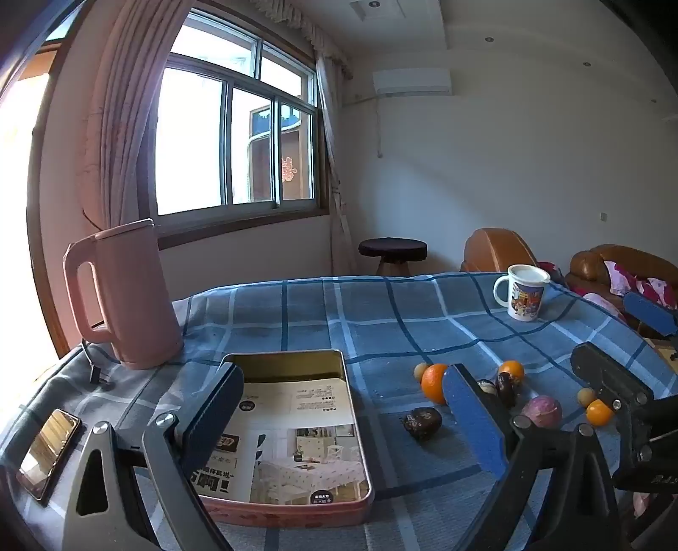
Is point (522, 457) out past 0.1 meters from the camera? No
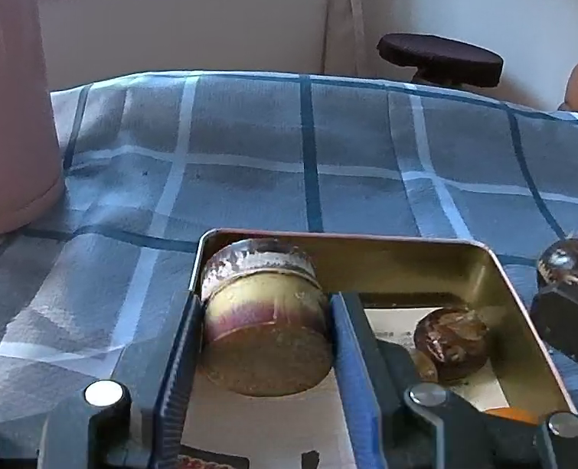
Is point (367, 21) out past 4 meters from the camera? No
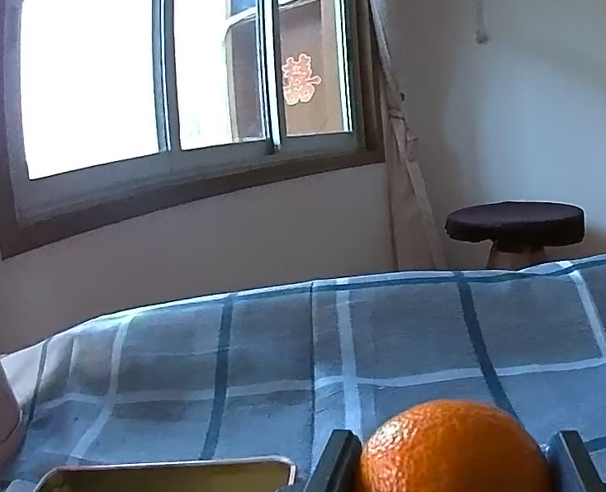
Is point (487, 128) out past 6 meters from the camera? No
